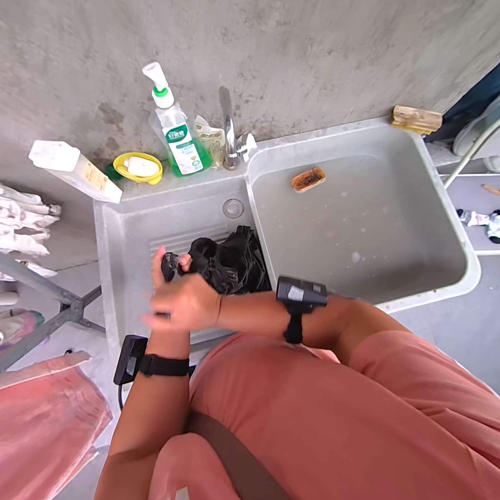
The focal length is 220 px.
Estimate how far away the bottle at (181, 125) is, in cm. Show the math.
Opposite edges: (145, 65), (197, 173)
Real size across the line of sight ≈ 26.5 cm
Size in pixels = √((197 - 145)² + (173 - 65)²) = 120 px
Depth = focal length · real size / size in pixels = 220 · 26.5 / 120 = 48.6 cm
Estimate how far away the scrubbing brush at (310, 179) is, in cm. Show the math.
Opposite edges: (292, 187), (323, 172)
Real size across the line of sight ≈ 12.2 cm
Size in pixels = √((323 - 292)² + (187 - 172)²) = 34 px
Depth = focal length · real size / size in pixels = 220 · 12.2 / 34 = 78.9 cm
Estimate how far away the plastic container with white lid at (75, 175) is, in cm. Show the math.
Opposite edges: (32, 144), (121, 195)
Real size across the line of sight ≈ 23.7 cm
Size in pixels = √((121 - 32)² + (195 - 144)²) = 103 px
Depth = focal length · real size / size in pixels = 220 · 23.7 / 103 = 50.6 cm
